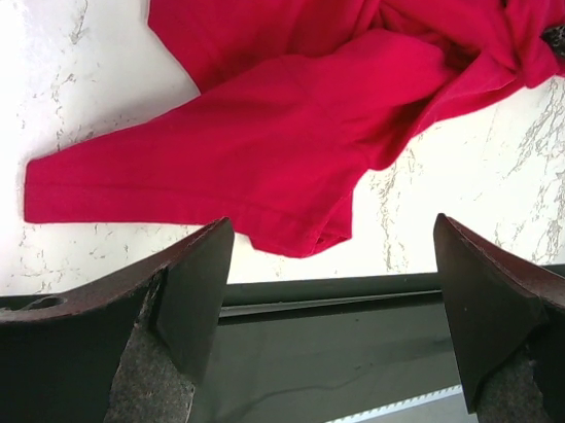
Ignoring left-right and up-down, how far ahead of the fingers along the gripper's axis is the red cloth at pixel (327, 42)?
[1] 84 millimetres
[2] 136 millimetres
2
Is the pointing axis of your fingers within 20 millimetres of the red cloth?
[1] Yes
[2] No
1
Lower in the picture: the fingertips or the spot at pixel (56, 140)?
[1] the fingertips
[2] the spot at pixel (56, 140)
1
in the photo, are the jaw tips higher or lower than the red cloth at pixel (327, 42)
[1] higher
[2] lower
2
